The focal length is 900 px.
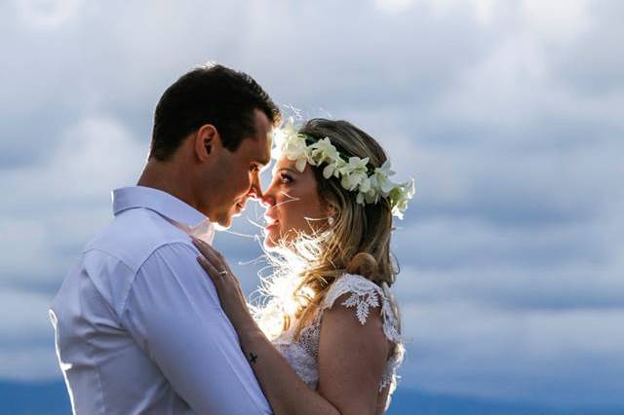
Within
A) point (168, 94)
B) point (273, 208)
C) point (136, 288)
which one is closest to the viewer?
point (136, 288)

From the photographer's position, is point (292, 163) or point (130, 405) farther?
point (292, 163)

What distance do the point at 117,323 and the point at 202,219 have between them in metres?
0.64

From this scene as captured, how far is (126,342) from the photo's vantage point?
11.5ft

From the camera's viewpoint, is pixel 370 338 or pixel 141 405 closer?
pixel 141 405

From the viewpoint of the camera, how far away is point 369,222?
18.2ft

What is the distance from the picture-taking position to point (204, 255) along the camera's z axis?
149 inches

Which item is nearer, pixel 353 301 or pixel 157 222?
pixel 157 222

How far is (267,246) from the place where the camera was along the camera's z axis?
564 centimetres

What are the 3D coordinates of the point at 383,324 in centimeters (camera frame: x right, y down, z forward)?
(39, 64, 488)

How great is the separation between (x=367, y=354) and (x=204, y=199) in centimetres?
127

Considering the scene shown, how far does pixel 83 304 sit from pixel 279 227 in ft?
6.84

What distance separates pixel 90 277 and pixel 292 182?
2143 millimetres

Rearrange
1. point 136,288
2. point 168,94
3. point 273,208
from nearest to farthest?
point 136,288 < point 168,94 < point 273,208

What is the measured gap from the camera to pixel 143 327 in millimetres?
3422

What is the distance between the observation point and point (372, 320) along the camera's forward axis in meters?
4.83

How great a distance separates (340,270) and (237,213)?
96cm

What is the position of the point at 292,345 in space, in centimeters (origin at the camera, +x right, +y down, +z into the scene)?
(-11, 77, 502)

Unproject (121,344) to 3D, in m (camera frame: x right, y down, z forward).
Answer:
(-0.74, 0.53, 3.50)

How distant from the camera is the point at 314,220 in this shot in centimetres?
548

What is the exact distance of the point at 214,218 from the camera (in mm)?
4117

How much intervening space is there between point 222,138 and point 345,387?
1.43 metres

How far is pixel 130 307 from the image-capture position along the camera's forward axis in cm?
344
